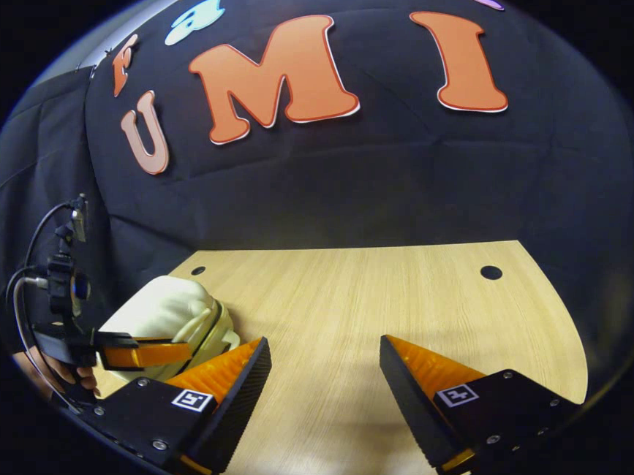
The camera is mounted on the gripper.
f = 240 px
Please compare the spot at 327,177 and the spot at 364,101 and say which is nearer to the camera. Answer: The spot at 364,101.
Estimate how far from the lens the spot at 281,397 is. Answer: Approximately 26.5 centimeters.
What is the distance between the camera and the spot at 309,291? Answer: Approximately 48.2 centimeters.
Distance from camera to the spot at 409,85: does it exceed 48 centimeters? Answer: No.
Report the point-to-point distance between the spot at 142,169 and the spot at 327,177. Answer: Approximately 61.7 centimeters.
Compare the depth of the spot at 258,73 and the spot at 142,169; which is closer to the camera? Answer: The spot at 258,73.
